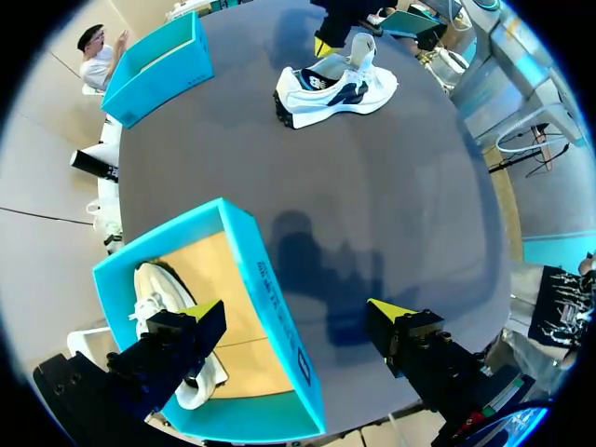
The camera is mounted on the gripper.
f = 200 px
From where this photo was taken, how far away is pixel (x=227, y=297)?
roughly 0.326 metres
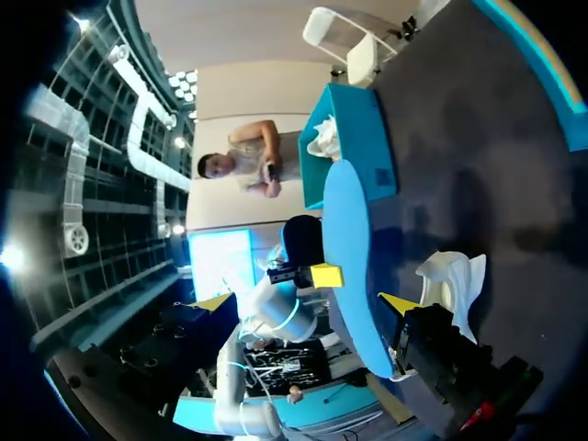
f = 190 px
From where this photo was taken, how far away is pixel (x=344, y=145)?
roughly 0.389 metres
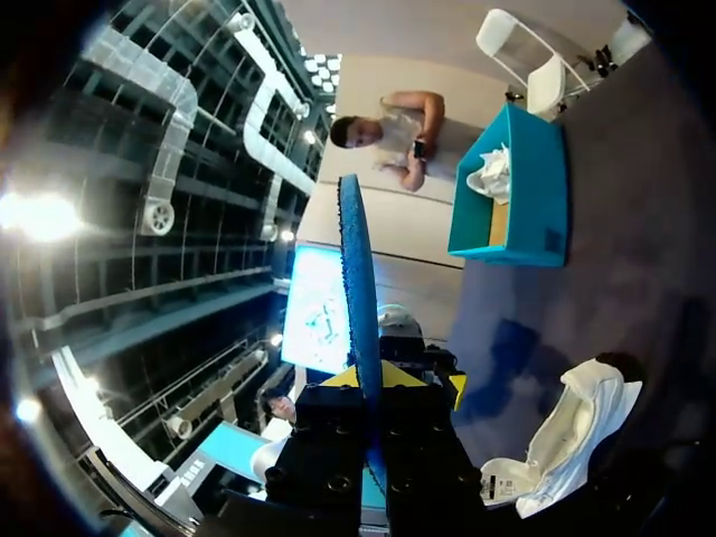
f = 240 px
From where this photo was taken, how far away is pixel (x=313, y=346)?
roughly 1.913 metres
